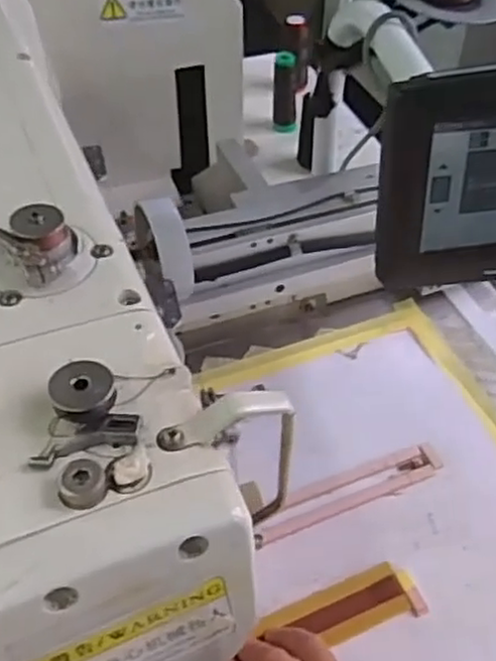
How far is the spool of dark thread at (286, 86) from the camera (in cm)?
107.4
